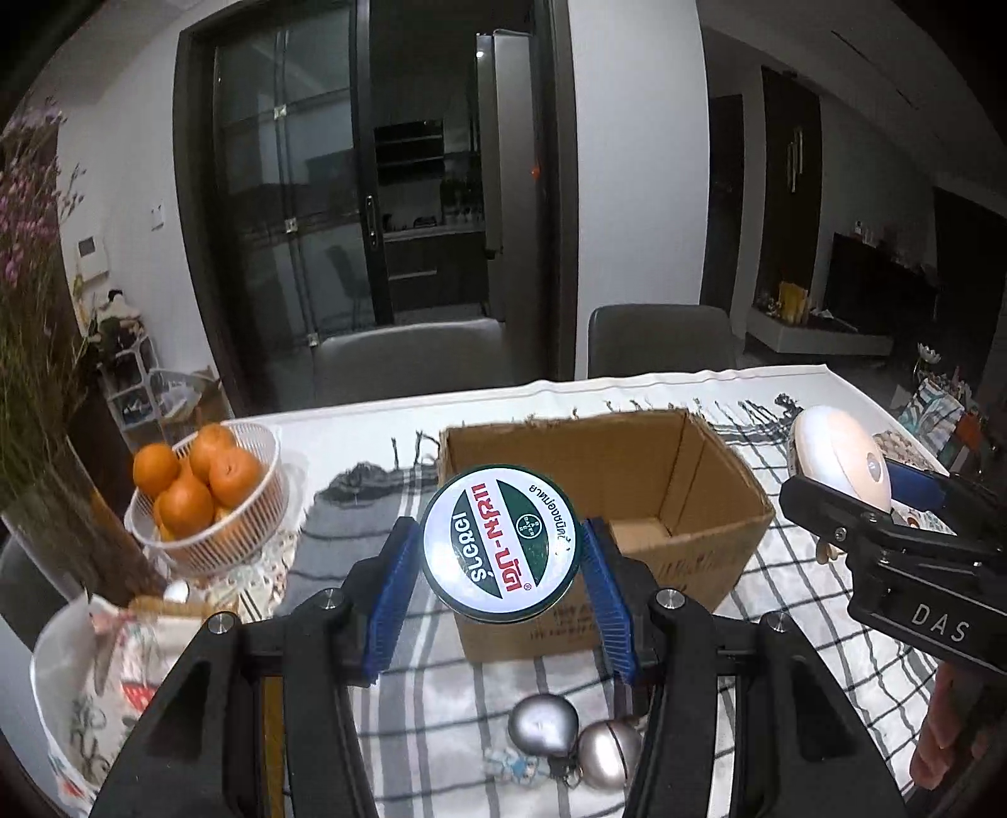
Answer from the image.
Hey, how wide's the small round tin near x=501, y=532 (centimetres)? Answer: 4.5cm
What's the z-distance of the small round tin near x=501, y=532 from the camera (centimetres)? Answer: 10.6cm
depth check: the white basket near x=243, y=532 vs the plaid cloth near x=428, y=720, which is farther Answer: the white basket
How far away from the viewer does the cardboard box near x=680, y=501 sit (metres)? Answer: 0.361m
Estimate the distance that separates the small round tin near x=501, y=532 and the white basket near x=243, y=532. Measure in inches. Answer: 15.7in
